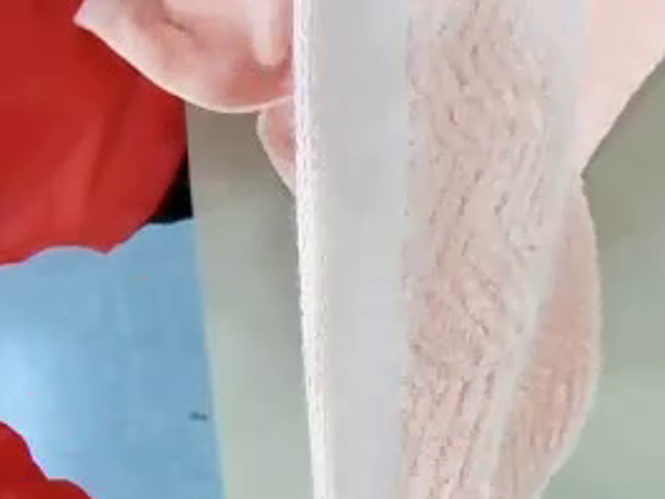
the depth at the spot at pixel [149, 472]?
76.4 inches
Depth estimate for the spot at pixel [633, 156], please.
19.4 inches
What is the depth value of the spot at pixel [13, 144]?
20.6 inches
Could you estimate how far the spot at pixel [131, 139] is from the camera?
24.2 inches
